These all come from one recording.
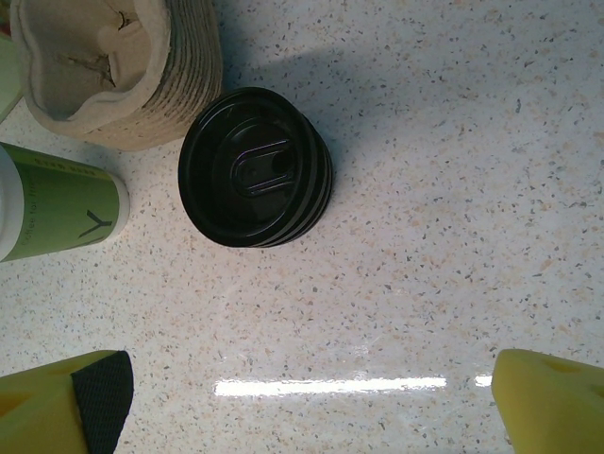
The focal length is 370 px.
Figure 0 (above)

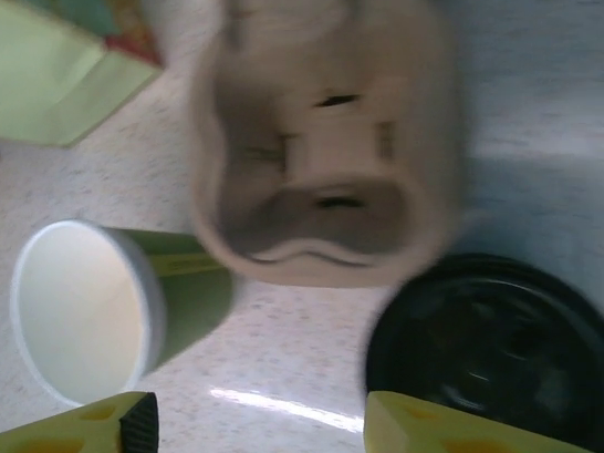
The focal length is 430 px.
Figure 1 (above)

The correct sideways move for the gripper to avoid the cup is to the right.
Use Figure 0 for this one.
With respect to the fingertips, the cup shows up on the left side of the frame.
